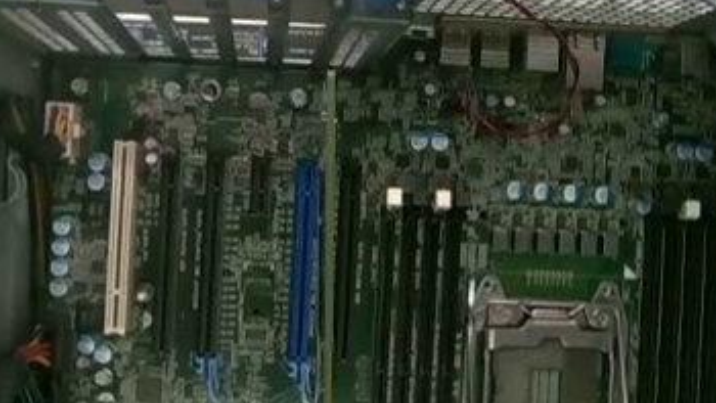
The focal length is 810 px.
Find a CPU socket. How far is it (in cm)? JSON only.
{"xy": [545, 391], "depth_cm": 37.1}
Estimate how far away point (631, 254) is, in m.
0.376
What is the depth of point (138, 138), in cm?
37.0
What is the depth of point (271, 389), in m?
0.369
